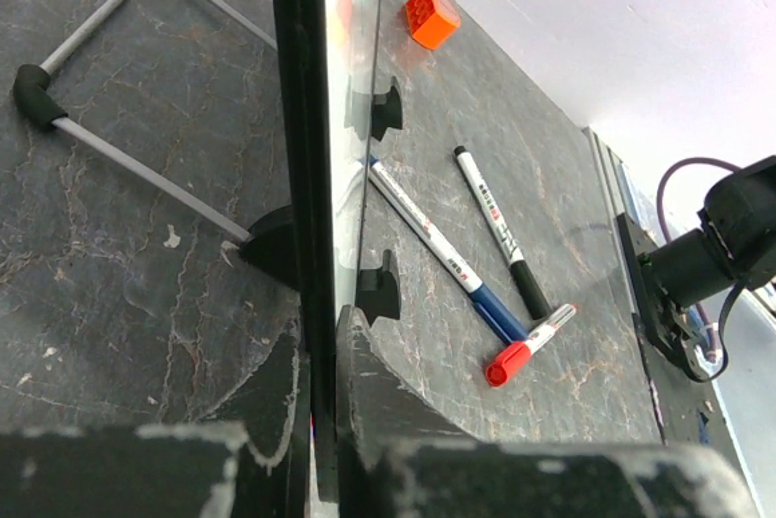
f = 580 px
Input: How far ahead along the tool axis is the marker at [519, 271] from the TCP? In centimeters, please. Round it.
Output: 15 centimeters
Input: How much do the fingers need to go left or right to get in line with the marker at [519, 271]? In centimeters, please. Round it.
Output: 13 centimeters to the right
